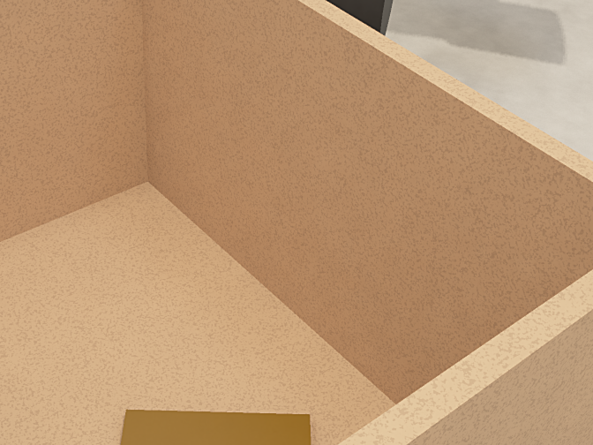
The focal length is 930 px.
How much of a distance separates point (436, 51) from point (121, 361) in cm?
48.7

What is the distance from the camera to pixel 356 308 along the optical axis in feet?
1.829

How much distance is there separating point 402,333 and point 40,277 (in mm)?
252

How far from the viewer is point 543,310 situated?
12.72 inches

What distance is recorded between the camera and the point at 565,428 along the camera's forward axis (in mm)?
390

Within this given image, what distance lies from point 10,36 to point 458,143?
11.44 inches

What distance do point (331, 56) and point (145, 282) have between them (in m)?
0.226

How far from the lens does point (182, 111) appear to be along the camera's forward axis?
2.068 ft

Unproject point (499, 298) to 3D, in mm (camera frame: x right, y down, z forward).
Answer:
(100, 38, 456)

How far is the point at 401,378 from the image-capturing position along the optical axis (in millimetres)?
548

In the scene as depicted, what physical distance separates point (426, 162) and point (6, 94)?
11.08 inches

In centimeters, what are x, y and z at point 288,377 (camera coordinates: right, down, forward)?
(-0.5, 9.6, 57.4)

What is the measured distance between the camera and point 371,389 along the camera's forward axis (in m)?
0.571

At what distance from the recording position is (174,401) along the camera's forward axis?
21.79 inches

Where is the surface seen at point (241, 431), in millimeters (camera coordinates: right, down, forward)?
(-31, 119, 530)

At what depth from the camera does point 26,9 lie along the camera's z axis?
0.563m

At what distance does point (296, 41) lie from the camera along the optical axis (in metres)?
0.504
